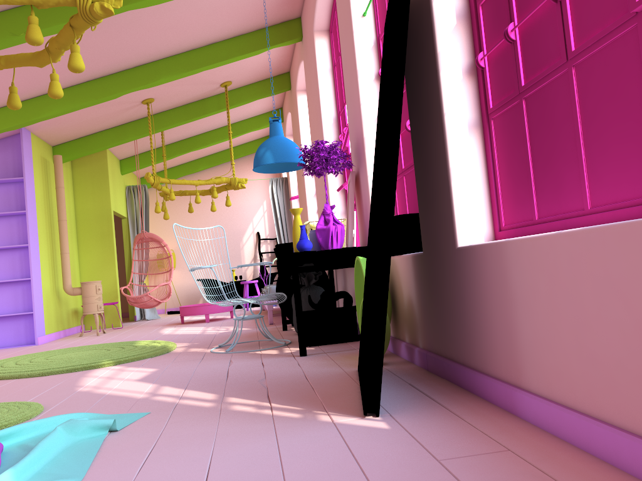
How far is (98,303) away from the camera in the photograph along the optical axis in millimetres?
8461

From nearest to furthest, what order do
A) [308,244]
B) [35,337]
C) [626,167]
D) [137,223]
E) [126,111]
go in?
[626,167] → [308,244] → [35,337] → [126,111] → [137,223]

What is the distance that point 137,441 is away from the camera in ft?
7.78

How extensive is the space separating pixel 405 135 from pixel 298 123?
5.06 meters

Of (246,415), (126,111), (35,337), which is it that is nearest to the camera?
(246,415)

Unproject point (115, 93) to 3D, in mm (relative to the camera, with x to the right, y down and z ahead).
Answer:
(-2658, -1986, 7198)

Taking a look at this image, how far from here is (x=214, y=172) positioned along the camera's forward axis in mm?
13509

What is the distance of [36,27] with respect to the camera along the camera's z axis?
131 inches

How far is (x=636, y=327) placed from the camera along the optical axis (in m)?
1.51

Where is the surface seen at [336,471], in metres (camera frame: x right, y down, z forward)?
(0.05, 0.72, 1.79)

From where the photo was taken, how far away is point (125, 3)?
208 inches

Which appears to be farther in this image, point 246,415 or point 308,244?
point 308,244

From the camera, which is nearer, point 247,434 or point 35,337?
point 247,434

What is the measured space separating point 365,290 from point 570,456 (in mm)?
1687

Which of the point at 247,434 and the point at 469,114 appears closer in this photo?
the point at 247,434

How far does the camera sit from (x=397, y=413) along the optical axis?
2.43 m

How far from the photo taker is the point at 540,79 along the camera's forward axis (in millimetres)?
2259

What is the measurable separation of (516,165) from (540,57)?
485 mm

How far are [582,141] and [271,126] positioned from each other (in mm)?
3766

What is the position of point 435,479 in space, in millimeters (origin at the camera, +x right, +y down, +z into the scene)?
(340, 691, 1650)

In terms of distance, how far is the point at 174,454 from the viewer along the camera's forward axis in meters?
2.13

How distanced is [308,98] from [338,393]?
5445mm

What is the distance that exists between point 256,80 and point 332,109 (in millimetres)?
3277
